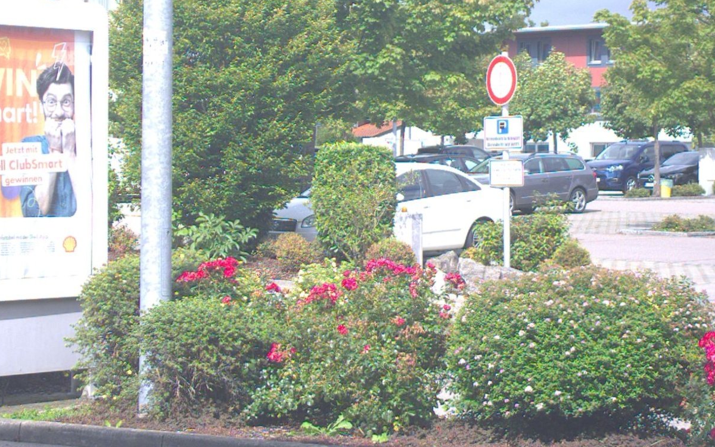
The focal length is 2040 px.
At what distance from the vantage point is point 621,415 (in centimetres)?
1034

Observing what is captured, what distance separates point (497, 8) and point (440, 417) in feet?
65.7

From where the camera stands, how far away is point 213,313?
11604 mm

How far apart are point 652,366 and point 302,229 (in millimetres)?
18512

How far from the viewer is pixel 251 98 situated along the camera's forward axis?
26.3 m

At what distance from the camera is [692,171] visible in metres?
64.0

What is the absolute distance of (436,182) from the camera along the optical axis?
81.8 ft

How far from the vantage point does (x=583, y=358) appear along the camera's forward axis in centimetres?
1022

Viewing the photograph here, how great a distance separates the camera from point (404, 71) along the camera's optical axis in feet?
97.1

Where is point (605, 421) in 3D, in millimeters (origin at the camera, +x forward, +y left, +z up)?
(10358, -1250, -990)

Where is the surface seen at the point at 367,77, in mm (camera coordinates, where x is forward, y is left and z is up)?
(30983, -163, 2195)

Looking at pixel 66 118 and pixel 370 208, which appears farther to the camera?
pixel 370 208

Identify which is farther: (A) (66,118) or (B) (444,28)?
(B) (444,28)

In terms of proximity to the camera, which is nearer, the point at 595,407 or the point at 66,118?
the point at 595,407

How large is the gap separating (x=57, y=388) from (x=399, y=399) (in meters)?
4.32

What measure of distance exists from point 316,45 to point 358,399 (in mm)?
15770

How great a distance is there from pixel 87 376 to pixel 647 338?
5690mm

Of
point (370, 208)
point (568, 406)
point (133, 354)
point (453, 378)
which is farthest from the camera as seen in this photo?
point (370, 208)

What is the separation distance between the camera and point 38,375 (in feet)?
44.4

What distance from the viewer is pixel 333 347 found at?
11.0m

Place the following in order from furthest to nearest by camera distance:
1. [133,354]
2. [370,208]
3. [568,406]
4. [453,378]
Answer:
1. [370,208]
2. [133,354]
3. [453,378]
4. [568,406]

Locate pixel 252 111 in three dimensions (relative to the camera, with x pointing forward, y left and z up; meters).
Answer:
(26.27, 1.35, 1.44)

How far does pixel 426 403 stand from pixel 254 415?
4.57ft
